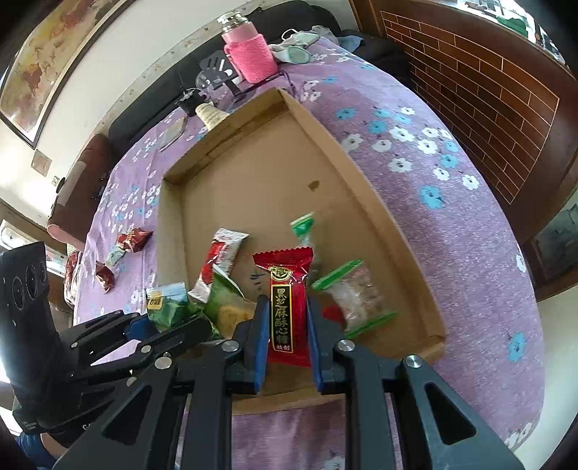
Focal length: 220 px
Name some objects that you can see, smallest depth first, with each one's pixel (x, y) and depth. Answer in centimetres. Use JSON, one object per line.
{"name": "green clear snack packet", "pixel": [168, 306], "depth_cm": 12.9}
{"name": "green snack packet", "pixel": [385, 317], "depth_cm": 13.0}
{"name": "green clear snack packet", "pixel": [350, 285], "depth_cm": 13.8}
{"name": "green clear snack packet", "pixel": [226, 306], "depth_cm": 16.3}
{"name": "green clear snack packet", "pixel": [302, 226], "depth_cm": 16.9}
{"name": "green snack packet", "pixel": [302, 226], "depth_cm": 16.9}
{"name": "cardboard box", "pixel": [270, 164], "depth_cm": 23.2}

